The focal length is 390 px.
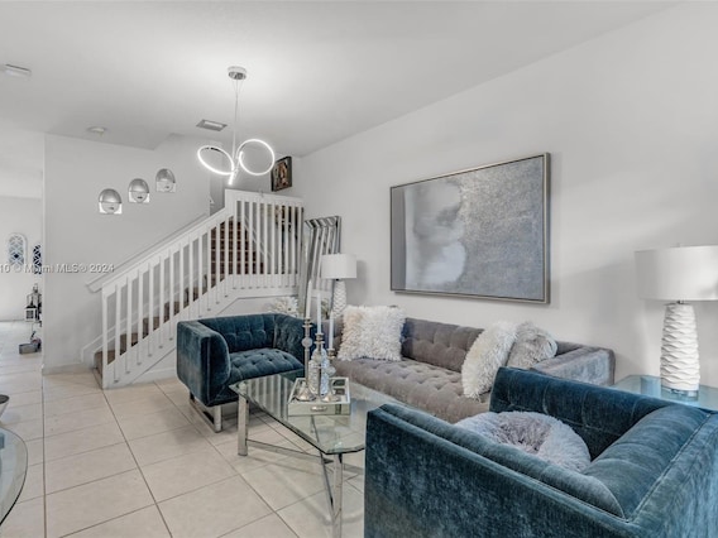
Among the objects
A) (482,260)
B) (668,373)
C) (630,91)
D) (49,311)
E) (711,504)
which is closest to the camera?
(711,504)

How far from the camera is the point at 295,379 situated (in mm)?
2821

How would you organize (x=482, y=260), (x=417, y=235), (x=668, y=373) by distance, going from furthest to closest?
(x=417, y=235) → (x=482, y=260) → (x=668, y=373)

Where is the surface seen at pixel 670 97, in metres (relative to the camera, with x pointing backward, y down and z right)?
(-2.35, -1.02, 1.85)

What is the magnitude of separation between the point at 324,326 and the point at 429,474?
2.59 metres

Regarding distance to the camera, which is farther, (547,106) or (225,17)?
(547,106)

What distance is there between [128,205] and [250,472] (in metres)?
4.11

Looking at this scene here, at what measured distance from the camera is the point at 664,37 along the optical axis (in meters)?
2.36

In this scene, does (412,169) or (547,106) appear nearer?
(547,106)

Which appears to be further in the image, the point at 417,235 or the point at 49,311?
the point at 49,311

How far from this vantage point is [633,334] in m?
2.47

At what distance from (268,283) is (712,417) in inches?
184

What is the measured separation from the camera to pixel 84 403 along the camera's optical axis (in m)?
3.60

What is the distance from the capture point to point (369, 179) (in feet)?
14.5

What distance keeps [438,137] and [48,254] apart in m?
4.53

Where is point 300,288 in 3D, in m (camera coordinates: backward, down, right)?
(-5.44, 0.27, -0.81)

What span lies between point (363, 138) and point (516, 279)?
96.9 inches

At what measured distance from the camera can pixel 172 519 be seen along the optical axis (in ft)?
6.49

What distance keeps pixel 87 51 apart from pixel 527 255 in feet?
11.4

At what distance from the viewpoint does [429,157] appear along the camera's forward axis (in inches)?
147

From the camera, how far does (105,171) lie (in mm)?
4867

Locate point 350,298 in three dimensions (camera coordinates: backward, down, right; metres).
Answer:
(-4.74, 0.36, -0.10)

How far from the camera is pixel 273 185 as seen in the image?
6.21m
